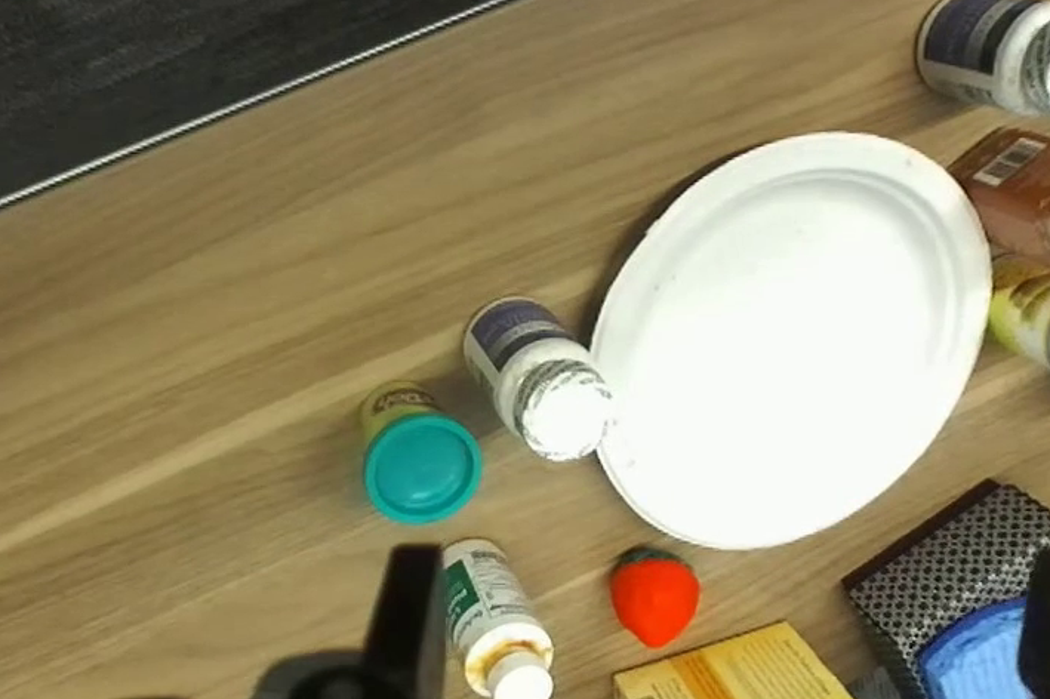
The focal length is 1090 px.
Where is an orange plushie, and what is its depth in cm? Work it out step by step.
Pixel: (655, 596)
Endpoints: (615, 563), (689, 623)
Size in the image = √((689 - 615)² + (623 - 563)²) = 95 px
Actual size ≈ 4.8 cm
Distance from the camera = focal length × actual size / size in the image = 1090 × 4.8 / 95 = 55.1 cm
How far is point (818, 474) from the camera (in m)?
0.581
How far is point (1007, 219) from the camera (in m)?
0.512
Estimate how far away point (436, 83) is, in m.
0.444
